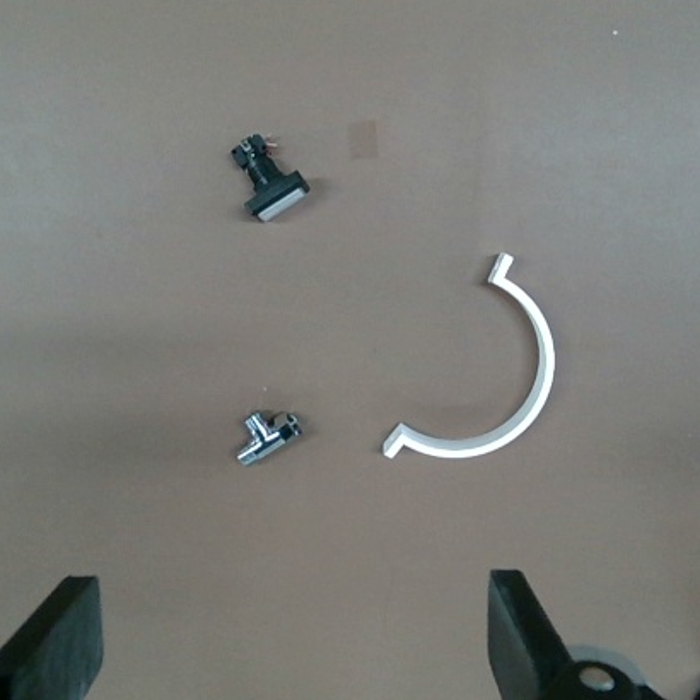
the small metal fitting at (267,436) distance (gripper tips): 0.397 m
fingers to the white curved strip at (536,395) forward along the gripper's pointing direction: 0.382 m
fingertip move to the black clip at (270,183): 0.045 m left; 0.152 m up; 0.371 m forward
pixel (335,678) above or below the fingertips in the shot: below
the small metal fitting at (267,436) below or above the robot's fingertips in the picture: above
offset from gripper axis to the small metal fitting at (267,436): 0.052 m left; 0.054 m down
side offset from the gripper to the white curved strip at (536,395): 0.172 m right
